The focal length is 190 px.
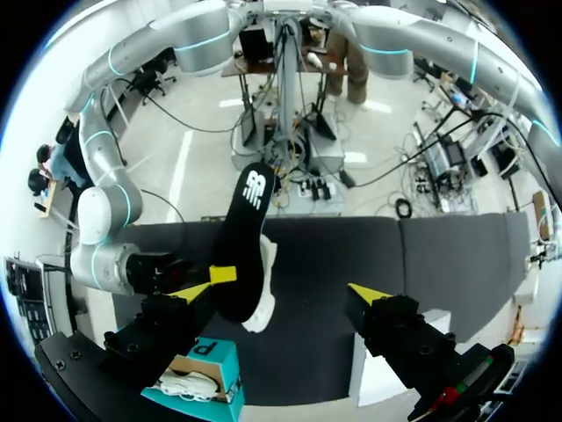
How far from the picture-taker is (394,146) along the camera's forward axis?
62.09 inches

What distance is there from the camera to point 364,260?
0.552 m

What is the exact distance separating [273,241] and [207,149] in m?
1.384

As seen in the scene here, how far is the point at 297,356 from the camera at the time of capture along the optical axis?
18.48 inches

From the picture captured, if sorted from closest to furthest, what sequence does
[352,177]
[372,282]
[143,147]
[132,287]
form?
[132,287] < [372,282] < [352,177] < [143,147]

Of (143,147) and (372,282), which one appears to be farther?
(143,147)

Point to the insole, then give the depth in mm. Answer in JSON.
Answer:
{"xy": [241, 251], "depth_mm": 267}

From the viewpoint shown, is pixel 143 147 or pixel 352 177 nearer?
pixel 352 177

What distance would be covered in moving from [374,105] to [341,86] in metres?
0.502

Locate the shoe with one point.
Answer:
(264,294)

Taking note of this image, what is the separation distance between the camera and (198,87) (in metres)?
1.902

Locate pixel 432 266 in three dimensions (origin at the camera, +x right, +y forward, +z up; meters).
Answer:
(0.596, 0.532, -0.201)

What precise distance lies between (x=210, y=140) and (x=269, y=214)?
0.998m

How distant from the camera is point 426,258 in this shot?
0.542 m

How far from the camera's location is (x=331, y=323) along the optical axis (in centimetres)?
49.8

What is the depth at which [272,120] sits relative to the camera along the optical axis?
1353 mm

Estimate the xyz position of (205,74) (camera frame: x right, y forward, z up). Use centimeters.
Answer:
(-15.8, 27.6, 29.2)

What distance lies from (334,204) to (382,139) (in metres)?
1.027

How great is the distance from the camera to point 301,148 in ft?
4.092
